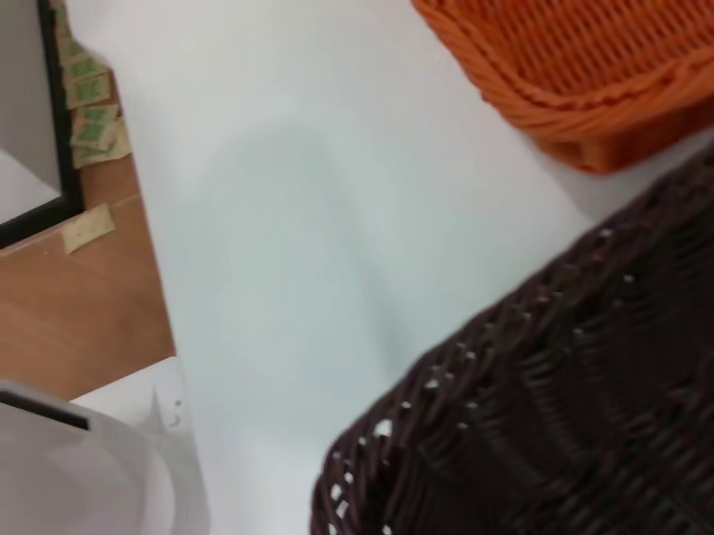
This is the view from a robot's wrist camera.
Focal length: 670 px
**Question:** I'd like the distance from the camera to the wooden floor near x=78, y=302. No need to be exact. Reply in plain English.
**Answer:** That's 131 cm.

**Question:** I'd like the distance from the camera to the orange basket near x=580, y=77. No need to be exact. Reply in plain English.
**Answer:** That's 33 cm.

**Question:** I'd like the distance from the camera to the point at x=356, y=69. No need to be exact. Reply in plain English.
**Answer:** That's 38 cm.

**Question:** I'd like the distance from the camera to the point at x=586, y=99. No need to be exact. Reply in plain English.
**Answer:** That's 23 cm.

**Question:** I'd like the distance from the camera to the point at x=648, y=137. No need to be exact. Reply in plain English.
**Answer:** That's 28 cm.

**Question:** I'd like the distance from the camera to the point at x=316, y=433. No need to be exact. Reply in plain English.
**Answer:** That's 31 cm.

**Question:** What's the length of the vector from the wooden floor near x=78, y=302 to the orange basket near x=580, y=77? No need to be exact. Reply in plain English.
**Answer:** roughly 119 cm

